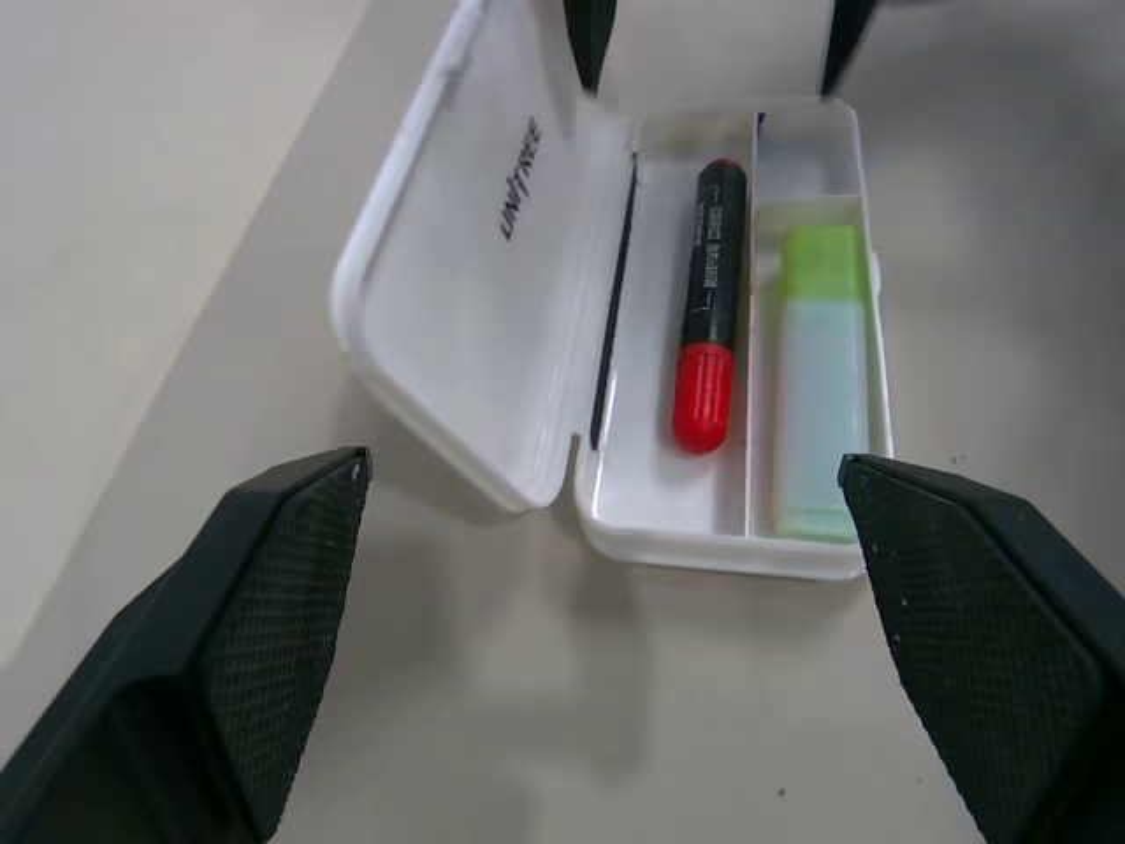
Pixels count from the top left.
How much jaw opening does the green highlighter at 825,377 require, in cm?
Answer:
2.4 cm
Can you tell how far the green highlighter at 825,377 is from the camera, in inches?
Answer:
7.9 in
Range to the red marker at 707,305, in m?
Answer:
0.210 m
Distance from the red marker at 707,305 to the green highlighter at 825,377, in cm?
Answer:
4.1 cm
